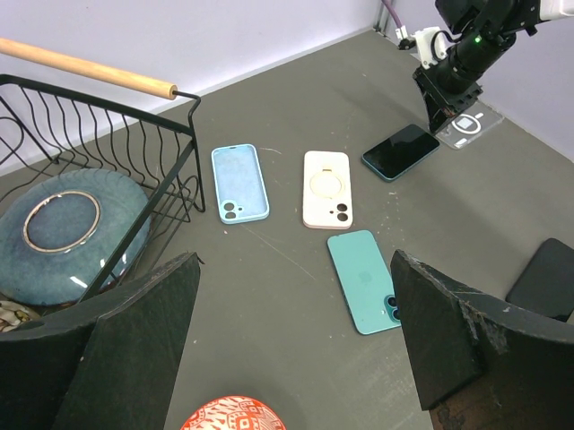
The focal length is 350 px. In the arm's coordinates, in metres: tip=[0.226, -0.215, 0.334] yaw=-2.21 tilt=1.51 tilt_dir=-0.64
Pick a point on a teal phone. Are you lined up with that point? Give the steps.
Teal phone: at (361, 269)
Where the gripper would land, going straight down: (285, 394)
Offset right in the image: about 0.103 m
Offset up in the image: about 0.159 m
Image right, in the arm's axes = (cos(yaw), sin(yaw)) = (cos(-2.21), sin(-2.21)) = (-0.597, -0.803)
Image up, in the arm's axes = (-sin(yaw), cos(yaw)) = (0.803, -0.597)
Move = offset right * image right + offset up * image up = 0.103 * (-0.597, -0.803) + 0.159 * (0.803, -0.597) = (0.066, -0.178) m
Target = tip + move = (0.226, -0.215) + (0.066, -0.178) = (0.292, -0.393) m
Distance to move = sqrt(0.066^2 + (-0.178)^2) = 0.190 m
Lined up (within 0.02 m)? 0.190 >= 0.02, so no
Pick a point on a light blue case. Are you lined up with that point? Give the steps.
Light blue case: at (239, 187)
Where the gripper would land, going straight down: (285, 394)
Offset right in the image: about -0.081 m
Offset up in the image: about 0.298 m
Image right, in the arm's axes = (cos(yaw), sin(yaw)) = (cos(-2.21), sin(-2.21)) = (-0.597, -0.803)
Image up, in the arm's axes = (-sin(yaw), cos(yaw)) = (0.803, -0.597)
Move = offset right * image right + offset up * image up = -0.081 * (-0.597, -0.803) + 0.298 * (0.803, -0.597) = (0.288, -0.113) m
Target = tip + move = (0.226, -0.215) + (0.288, -0.113) = (0.514, -0.328) m
Distance to move = sqrt(0.288^2 + (-0.113)^2) = 0.309 m
Lined up (within 0.02 m)? 0.309 >= 0.02, so no
